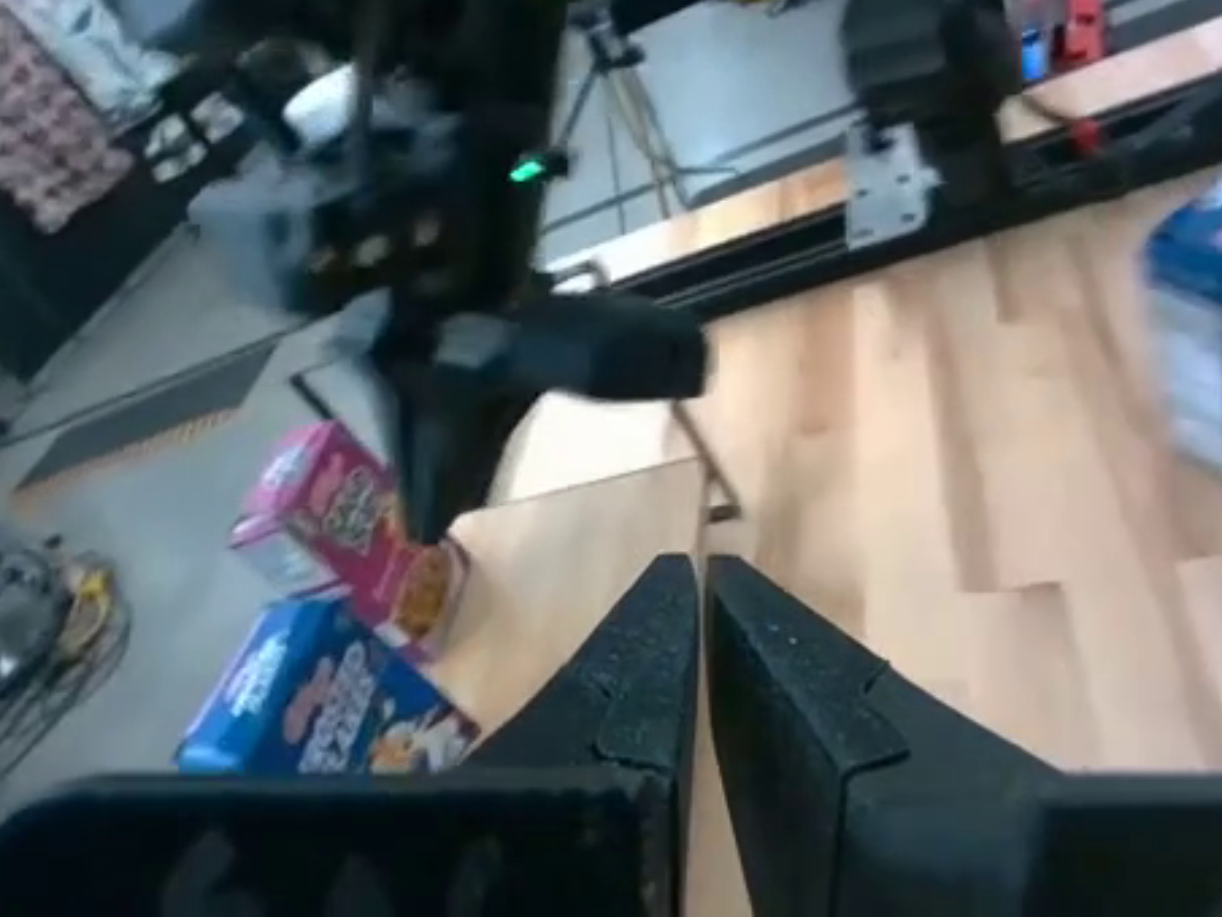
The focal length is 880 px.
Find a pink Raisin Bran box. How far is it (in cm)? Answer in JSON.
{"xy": [320, 536], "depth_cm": 41.9}
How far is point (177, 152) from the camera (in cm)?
541.8
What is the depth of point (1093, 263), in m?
0.507
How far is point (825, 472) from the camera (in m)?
0.495
